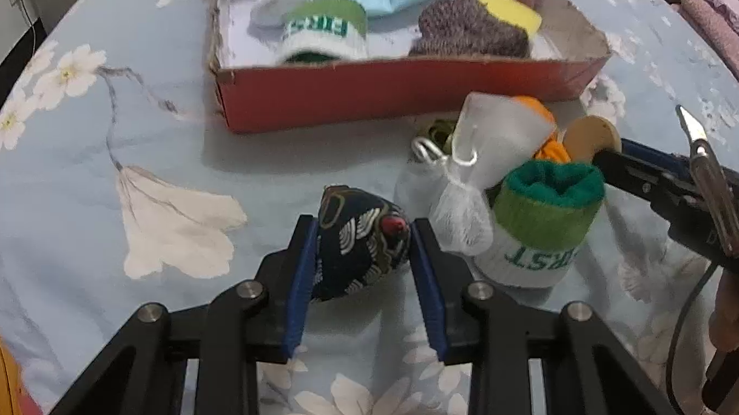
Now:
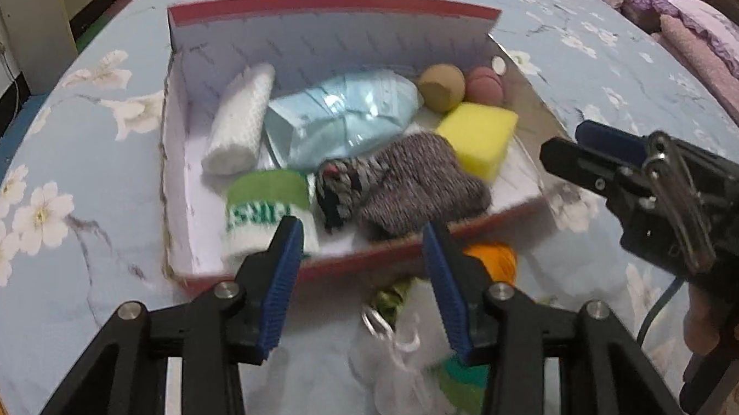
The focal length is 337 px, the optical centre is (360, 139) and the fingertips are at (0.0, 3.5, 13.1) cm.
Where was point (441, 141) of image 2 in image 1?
[482, 5]
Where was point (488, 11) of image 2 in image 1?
out of view
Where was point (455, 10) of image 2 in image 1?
out of view
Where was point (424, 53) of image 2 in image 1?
out of view
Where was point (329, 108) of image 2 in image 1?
out of view
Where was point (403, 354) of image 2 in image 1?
[462, 170]
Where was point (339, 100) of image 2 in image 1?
out of view
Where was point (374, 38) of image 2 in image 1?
out of view
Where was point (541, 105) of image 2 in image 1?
[569, 4]
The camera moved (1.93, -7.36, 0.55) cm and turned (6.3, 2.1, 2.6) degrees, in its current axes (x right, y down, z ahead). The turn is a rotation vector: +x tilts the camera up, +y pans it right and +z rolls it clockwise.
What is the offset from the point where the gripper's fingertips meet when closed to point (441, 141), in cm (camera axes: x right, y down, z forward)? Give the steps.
Same point in image 1: (482, 5)
Lens distortion: too large to triangulate
Depth ≈ 21.2 cm
Right of the camera = (x - centre x) * depth / focal length = (441 - 360) * 21.2 / 337 = 5.1 cm
Down from the camera = (y - centre y) * depth / focal length = (141 - 139) * 21.2 / 337 = 0.1 cm
Offset = (right, down, depth) - fingertips = (5.1, 0.1, 21.2) - (0.0, 3.5, 13.1) = (5.1, -3.4, 8.1) cm
Would closing now pinch that exact spot? no
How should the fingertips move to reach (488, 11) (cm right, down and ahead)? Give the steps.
Same point in image 1: out of view, so can't triangulate
Depth ≈ 26.5 cm
Right of the camera ≈ 11.3 cm
Down from the camera ≈ -11.3 cm
Offset = (right, down, depth) - fingertips = (11.3, -11.3, 26.5) - (0.0, 3.5, 13.1) = (11.3, -14.8, 13.4) cm
Would closing now pinch that exact spot? no
